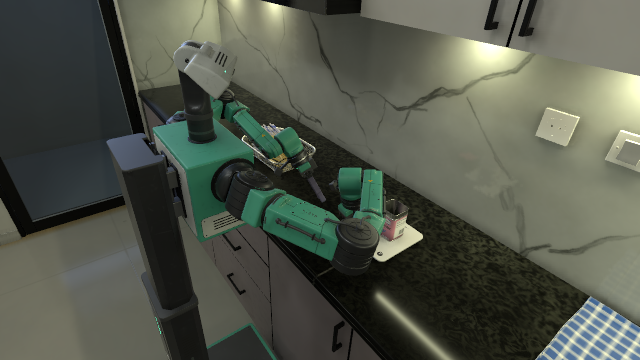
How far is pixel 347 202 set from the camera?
1.001m

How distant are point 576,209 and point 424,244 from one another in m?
0.453

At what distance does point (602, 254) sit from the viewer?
3.332 ft

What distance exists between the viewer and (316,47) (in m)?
1.763

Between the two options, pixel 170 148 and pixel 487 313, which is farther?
pixel 487 313

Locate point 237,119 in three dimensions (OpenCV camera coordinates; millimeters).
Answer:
(-276, -203, 1200)

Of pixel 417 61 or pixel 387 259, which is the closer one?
pixel 387 259

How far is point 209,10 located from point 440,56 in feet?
6.122

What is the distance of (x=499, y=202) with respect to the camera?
122.3 cm

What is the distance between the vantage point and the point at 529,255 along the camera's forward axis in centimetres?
119.3

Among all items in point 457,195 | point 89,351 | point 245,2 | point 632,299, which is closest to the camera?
point 632,299

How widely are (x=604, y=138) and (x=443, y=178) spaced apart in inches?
20.97

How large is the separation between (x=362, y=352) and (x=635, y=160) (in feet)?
2.828

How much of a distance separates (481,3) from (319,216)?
21.68 inches

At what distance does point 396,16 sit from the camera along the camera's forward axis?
2.998 feet

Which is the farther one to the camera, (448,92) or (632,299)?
(448,92)

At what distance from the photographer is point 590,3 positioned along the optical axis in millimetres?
597

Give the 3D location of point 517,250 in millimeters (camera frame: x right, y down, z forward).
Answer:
(675, 241, 1223)

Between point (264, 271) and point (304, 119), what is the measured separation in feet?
3.025

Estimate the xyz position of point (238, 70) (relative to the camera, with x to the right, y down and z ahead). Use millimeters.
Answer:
(-578, -776, 2538)

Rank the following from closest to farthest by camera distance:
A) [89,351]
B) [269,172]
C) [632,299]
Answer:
[632,299] → [269,172] → [89,351]

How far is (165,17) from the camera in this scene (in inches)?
91.77

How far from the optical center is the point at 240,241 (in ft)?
5.366
